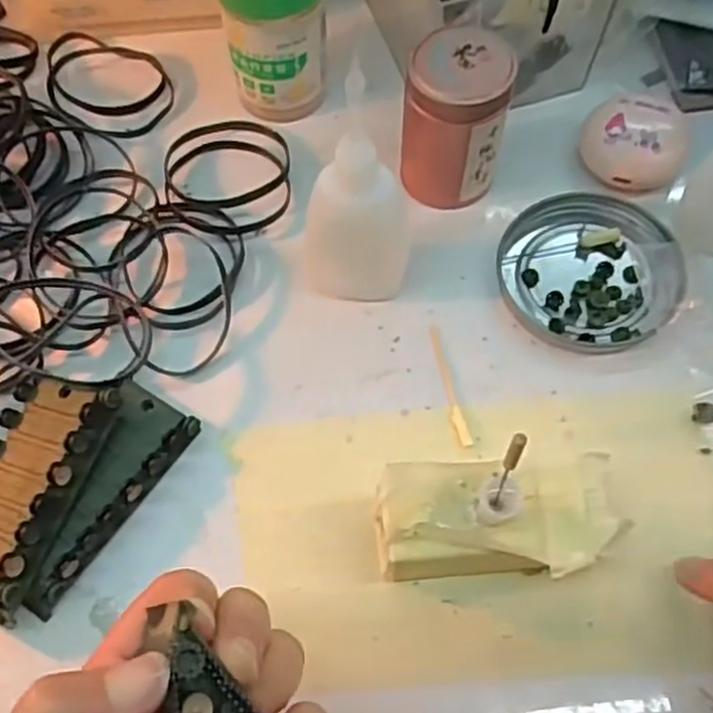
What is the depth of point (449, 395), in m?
0.317
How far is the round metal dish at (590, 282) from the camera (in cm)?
33.6
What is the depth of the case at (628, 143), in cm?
35.0
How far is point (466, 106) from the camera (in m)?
0.314
